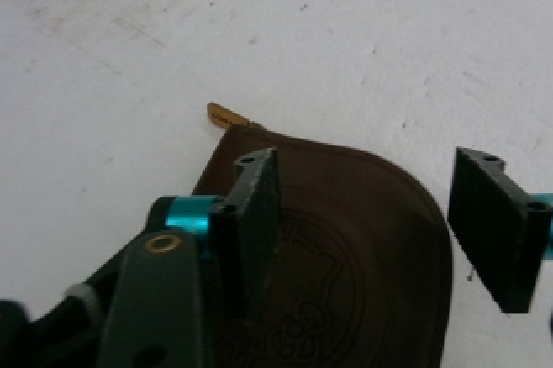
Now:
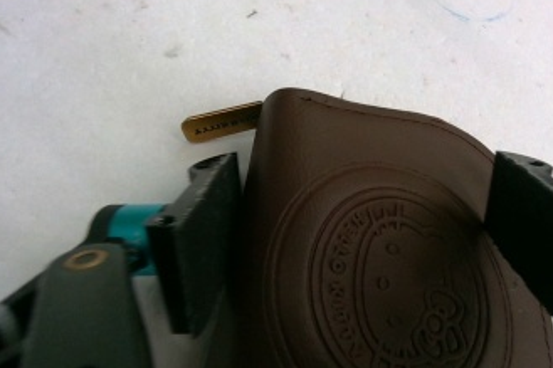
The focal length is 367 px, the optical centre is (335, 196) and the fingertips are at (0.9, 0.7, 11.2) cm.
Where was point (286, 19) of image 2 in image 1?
[328, 6]
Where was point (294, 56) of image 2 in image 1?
[336, 29]
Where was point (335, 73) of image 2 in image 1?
[368, 35]
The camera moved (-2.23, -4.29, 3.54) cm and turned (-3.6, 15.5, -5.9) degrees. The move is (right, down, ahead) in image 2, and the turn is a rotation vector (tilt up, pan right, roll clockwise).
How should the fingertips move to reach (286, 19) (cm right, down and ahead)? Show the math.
In image 1: (328, 6)
Lens distortion: small
With the camera's turn undone = (328, 6) rotated by (3.6, -15.5, 5.9) degrees = (246, -37)
Shift in y = -37 − 19 = -56 px
Pixels from centre = -37 − 196 = -233 px
Depth = (focal length × move down − pixels from centre × move ahead) ÷ shift = (367 × (-4.29) − (-233) × 3.54) ÷ (-56) = (-1574.43 − (-824.82)) ÷ (-56) = -749.61 ÷ (-56) = 13.4 cm
Right of the camera = (x − centre x) × depth ÷ focal length = (286 − 335) × 13.4 ÷ 367 = -1.8 cm
Down from the camera = (y − centre y) × depth ÷ focal length = (19 − 196) × 13.4 ÷ 367 = -6.5 cm
Offset = (right, down, depth) − fingertips = (-1.8, -6.5, 13.4) − (0.9, 0.7, 11.2) = (-2.7, -7.2, 2.2) cm
Is that point where the fingertips would close? no
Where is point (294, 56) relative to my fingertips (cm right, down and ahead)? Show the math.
In image 1: (336, 29)
Lens distortion: small
With the camera's turn undone = (336, 29) rotated by (3.6, -15.5, 5.9) degrees = (253, -10)
Shift in y = -10 − 56 = -66 px
Pixels from centre = -10 − 196 = -206 px
Depth = (focal length × move down − pixels from centre × move ahead) ÷ shift = (367 × (-4.29) − (-206) × 3.54) ÷ (-66) = (-1574.43 − (-729.24)) ÷ (-66) = -845.19 ÷ (-66) = 12.8 cm
Right of the camera = (x − centre x) × depth ÷ focal length = (294 − 335) × 12.8 ÷ 367 = -1.4 cm
Down from the camera = (y − centre y) × depth ÷ focal length = (56 − 196) × 12.8 ÷ 367 = -4.9 cm
Offset = (right, down, depth) − fingertips = (-1.4, -4.9, 12.8) − (0.9, 0.7, 11.2) = (-2.3, -5.6, 1.6) cm
Is that point where the fingertips would close? no
